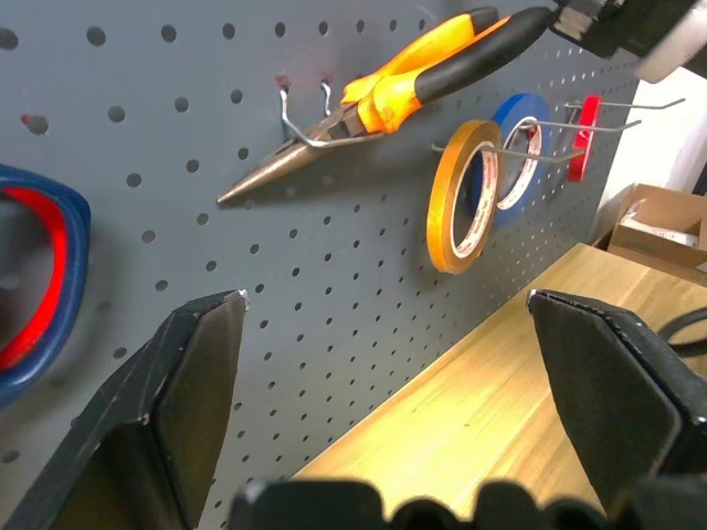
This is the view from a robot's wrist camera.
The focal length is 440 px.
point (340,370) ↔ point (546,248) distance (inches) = 13.8
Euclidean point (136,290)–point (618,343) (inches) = 6.8
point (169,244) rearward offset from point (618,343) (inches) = 4.3
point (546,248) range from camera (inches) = 21.4
